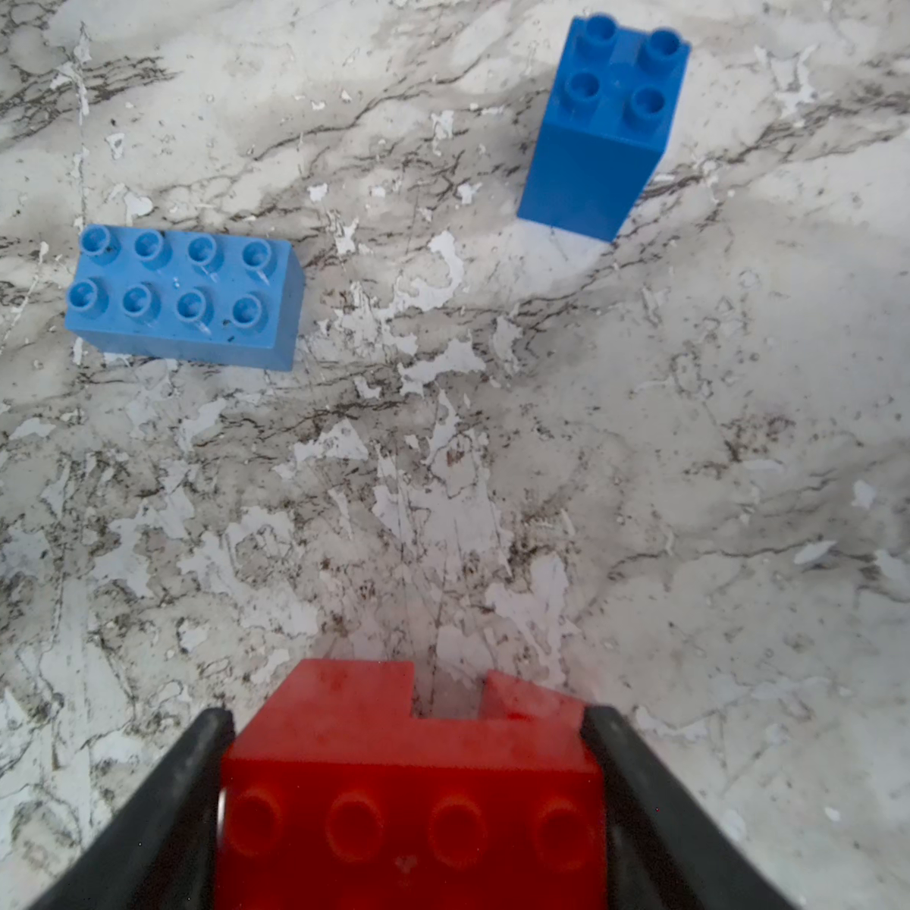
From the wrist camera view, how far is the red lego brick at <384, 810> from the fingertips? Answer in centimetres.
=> 2.3 centimeters.
